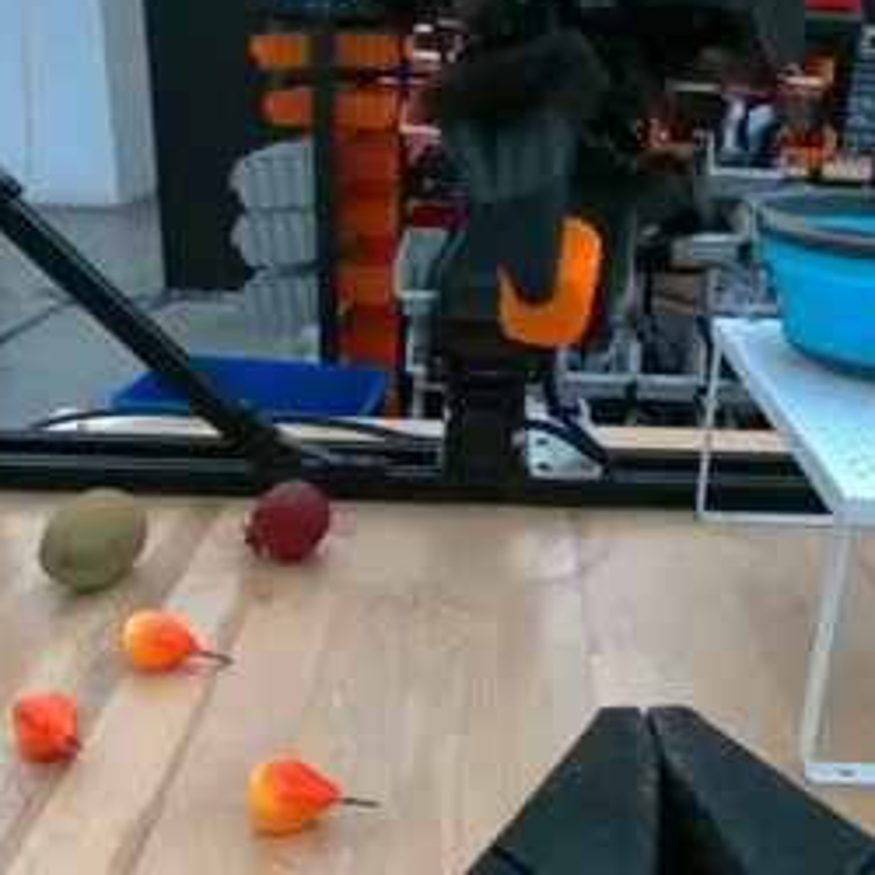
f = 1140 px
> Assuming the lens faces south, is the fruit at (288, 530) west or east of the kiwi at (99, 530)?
West.
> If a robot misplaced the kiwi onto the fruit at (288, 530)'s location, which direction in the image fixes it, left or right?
Left.
